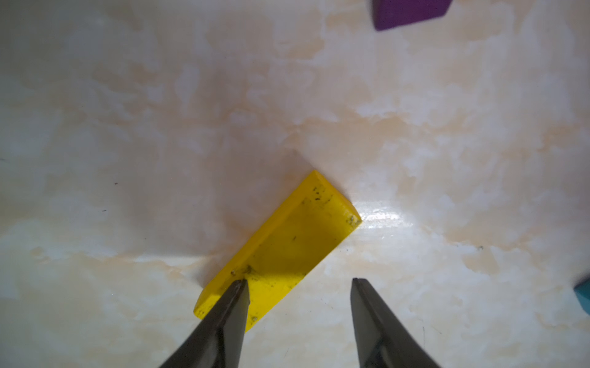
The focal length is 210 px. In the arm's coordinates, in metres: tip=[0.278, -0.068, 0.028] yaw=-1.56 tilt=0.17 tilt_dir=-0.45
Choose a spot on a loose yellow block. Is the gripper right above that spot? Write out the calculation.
Loose yellow block: pixel (280, 245)
Where the gripper would land: (296, 284)
Error right in the image ~ -0.008 m
Error up in the image ~ 0.021 m
Image right, in the arm's axes = (cos(yaw), sin(yaw)) = (cos(-1.56), sin(-1.56)) = (0.011, -1.000)
Image up, in the arm's axes = (-sin(yaw), cos(yaw)) = (1.000, 0.011)
Move = error right * image right + error up * image up = -0.008 * (0.011, -1.000) + 0.021 * (1.000, 0.011) = (0.021, 0.008) m
Target = tip + move = (0.278, -0.068) + (0.021, 0.008) = (0.299, -0.060) m
Length of the move = sqrt(0.021**2 + 0.008**2) = 0.022 m
Lined up (within 0.02 m)? 0.022 >= 0.02, so no
